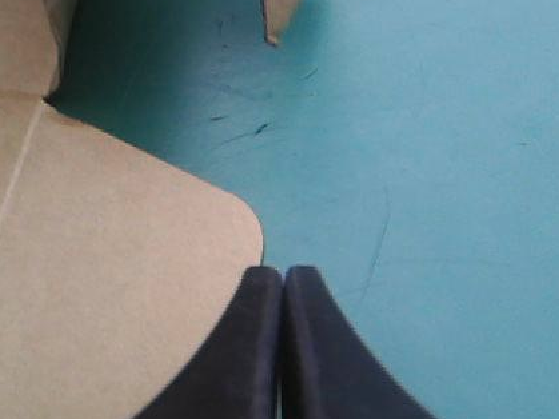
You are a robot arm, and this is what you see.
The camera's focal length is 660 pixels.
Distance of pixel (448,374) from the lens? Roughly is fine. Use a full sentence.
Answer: The estimated depth of pixel (448,374) from the camera is 222 mm.
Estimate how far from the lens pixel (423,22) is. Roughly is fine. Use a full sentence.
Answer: The range from the camera to pixel (423,22) is 262 mm.
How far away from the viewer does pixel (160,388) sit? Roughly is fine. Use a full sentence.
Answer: Pixel (160,388) sits 220 mm from the camera.
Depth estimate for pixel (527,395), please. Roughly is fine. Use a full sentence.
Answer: Looking through the camera, pixel (527,395) is about 220 mm away.
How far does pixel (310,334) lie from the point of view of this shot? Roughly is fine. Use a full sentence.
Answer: The distance between the lens and pixel (310,334) is 95 mm.
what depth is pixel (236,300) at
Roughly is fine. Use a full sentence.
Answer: Seen from the camera, pixel (236,300) lies at a depth of 104 mm.
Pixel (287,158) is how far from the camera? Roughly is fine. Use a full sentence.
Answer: The distance from the camera to pixel (287,158) is 244 mm.
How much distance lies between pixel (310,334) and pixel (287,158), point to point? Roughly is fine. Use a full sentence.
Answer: From pixel (310,334) to pixel (287,158) it is 154 mm.
